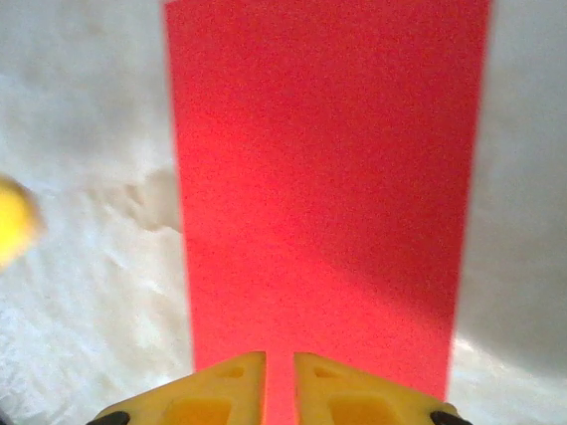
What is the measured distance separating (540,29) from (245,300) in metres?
0.116

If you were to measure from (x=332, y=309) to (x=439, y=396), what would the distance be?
1.50 inches

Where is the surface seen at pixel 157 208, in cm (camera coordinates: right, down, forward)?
(-5.3, -0.2, 16.5)

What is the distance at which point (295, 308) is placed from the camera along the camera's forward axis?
0.131m

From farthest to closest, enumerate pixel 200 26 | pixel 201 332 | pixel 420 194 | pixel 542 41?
1. pixel 201 332
2. pixel 200 26
3. pixel 420 194
4. pixel 542 41

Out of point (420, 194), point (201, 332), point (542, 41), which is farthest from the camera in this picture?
point (201, 332)

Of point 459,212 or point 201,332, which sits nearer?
point 459,212

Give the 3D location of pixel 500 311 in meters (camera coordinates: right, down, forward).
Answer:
(0.052, 0.024, 0.093)

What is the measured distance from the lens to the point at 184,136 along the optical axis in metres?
0.146

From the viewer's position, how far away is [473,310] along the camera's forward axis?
9.7 cm

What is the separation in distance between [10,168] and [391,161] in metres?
0.255

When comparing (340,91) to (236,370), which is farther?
(340,91)

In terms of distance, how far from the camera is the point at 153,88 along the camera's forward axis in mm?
150

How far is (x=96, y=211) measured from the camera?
19.6 cm

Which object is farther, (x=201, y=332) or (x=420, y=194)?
(x=201, y=332)

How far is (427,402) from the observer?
6.6 centimetres

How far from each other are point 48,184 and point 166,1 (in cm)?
14.1

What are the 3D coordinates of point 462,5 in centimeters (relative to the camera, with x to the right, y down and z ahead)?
(3.8, -4.5, 8.5)

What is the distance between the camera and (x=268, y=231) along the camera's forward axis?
132 mm

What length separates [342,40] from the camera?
103 mm

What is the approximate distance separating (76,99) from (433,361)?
7.34 inches

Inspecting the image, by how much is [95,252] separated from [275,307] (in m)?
0.120

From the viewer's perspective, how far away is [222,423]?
70 millimetres
